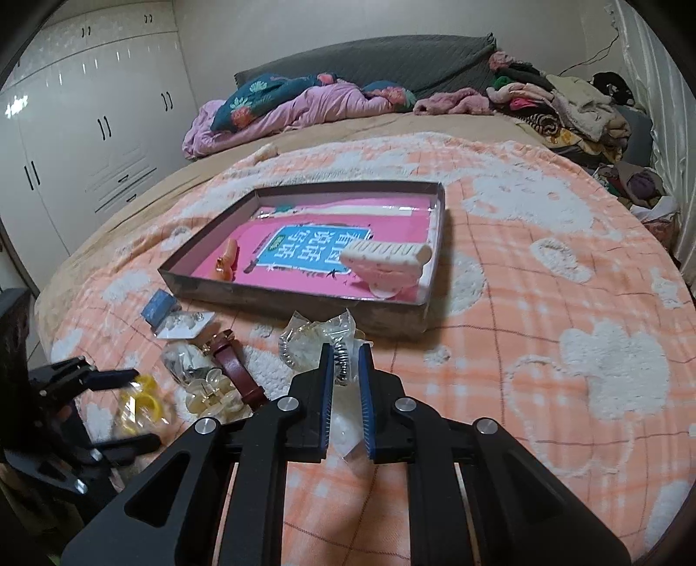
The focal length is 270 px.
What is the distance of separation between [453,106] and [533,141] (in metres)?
0.660

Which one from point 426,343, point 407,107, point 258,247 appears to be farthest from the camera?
point 407,107

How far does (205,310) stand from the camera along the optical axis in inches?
10.21

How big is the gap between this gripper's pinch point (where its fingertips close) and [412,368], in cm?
6.9

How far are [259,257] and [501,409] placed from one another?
0.960ft

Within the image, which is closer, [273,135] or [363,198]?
[363,198]

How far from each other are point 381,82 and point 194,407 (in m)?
1.707

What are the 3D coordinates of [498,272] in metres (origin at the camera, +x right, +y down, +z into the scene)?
(0.142, -0.012, 0.220)

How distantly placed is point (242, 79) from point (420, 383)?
2718mm

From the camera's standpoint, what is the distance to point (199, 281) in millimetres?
239

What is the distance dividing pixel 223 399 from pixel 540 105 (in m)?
1.761

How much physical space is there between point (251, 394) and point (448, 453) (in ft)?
0.489

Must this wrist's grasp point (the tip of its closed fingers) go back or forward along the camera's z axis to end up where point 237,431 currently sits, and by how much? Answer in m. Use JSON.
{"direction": "back", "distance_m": 0.063}

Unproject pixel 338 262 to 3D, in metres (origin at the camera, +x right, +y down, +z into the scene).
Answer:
(-0.008, -0.025, 0.277)

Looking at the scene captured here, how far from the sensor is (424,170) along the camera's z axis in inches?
18.20

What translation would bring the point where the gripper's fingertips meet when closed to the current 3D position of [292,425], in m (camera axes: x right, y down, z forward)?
(-0.016, 0.004, -0.061)

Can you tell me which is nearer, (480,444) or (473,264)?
(480,444)

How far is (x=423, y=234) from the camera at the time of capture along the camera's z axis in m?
0.296

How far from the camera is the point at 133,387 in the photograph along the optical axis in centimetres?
15.8

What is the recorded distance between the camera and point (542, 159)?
45.5 cm

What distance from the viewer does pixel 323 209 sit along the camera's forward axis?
1.261 feet

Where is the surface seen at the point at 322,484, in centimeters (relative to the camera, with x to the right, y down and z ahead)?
(-1.4, 12.1, 12.9)

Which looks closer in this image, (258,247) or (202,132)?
(258,247)

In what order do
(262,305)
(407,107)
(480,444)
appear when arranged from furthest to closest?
(407,107)
(262,305)
(480,444)

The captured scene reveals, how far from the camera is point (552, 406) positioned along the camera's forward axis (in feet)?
0.403

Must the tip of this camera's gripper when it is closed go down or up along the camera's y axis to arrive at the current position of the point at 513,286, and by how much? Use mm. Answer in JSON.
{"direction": "up", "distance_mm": 36}

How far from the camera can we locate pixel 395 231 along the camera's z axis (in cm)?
30.7
